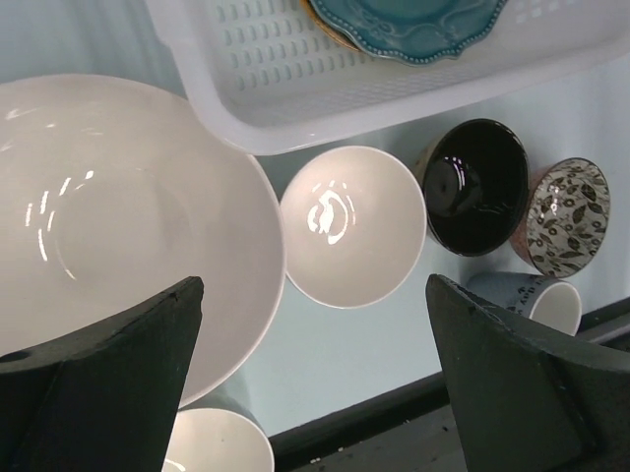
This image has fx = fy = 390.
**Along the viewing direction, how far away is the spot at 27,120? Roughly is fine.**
8 in

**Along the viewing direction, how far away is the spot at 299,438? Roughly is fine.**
14 in

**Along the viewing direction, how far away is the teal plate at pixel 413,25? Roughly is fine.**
12 in

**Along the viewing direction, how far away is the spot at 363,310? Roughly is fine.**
14 in

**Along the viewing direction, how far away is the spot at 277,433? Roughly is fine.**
14 in

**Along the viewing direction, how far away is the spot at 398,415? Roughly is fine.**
16 in

